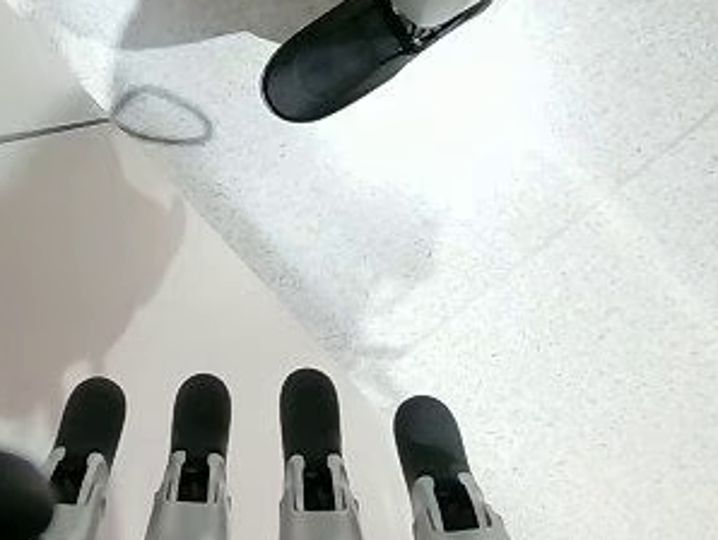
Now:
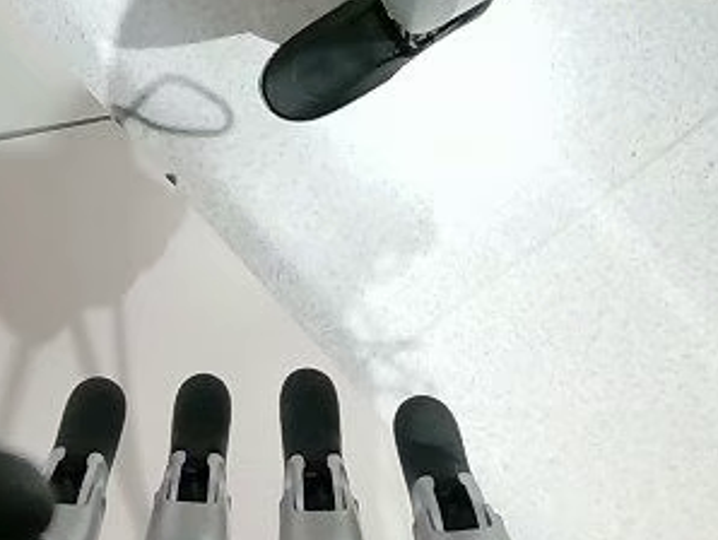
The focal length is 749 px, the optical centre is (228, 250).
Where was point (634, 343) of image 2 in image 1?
[641, 341]
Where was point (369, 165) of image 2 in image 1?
[372, 165]
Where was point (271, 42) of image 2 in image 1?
[271, 41]
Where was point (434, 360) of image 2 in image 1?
[441, 363]
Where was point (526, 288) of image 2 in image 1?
[532, 287]
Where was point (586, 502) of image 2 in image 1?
[595, 503]
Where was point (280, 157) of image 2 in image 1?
[281, 159]
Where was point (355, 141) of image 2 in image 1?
[354, 142]
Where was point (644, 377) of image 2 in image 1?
[651, 375]
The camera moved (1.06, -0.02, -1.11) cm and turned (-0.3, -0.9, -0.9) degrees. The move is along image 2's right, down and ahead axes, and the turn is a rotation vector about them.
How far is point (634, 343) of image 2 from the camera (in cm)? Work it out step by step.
Match in image 1: (641, 341)
Lens distortion: too large to triangulate
Estimated depth ≈ 60.2 cm
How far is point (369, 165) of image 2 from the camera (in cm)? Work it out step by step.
Match in image 1: (372, 165)
Lens distortion: small
Corrected for the turn = (372, 165) rotated by (0.3, 0.9, 0.9) degrees = (386, 163)
Shift in x = 386 − 369 = 17 px
Pixels from centre = 386 − 228 = 158 px
Depth = (focal length × move right − pixels from centre × move ahead) / shift = (749 × 1.06 − 158 × (-1.11)) / 17 = (793.94 − (-175.38)) / 17 = 969.32 / 17 = 57.0 cm
